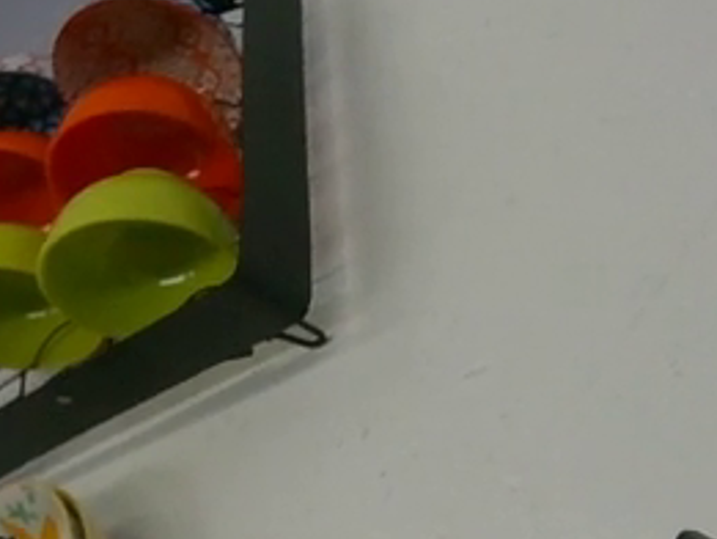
Operator: Nearer to camera: the point at column 707, row 103, or the point at column 451, row 204? Answer in a sentence.
Robot: The point at column 707, row 103 is in front.
Operator: How far is the point at column 67, row 441 from me, looking through this camera? No need to be exact. Tell me briefly.
Robot: About 63 centimeters from the camera.
Operator: Give the range difference of the point at column 196, row 108 relative to the point at column 438, row 468. No need to be exact. Tell me briefly.
Robot: Just about 12 centimeters.
Operator: What depth would a depth sensor at the camera report for the point at column 124, row 180? No need to be exact. Tell me briefly.
Robot: Looks like 56 centimeters.
